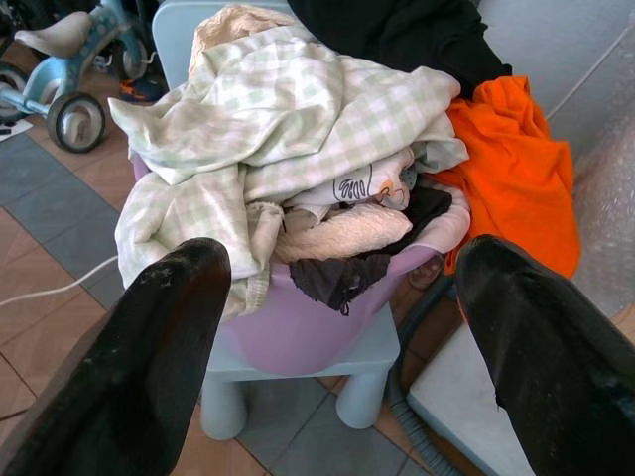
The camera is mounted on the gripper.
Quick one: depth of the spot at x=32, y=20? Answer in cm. ~127.2 centimetres.
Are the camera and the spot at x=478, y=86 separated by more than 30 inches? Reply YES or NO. NO.
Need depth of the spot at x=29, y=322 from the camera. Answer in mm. ~883 millimetres.
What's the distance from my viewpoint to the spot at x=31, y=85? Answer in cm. ~116.2 centimetres.
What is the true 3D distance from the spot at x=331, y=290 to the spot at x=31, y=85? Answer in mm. ~1303 millimetres.
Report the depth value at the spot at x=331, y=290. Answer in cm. ~29.4 centimetres.
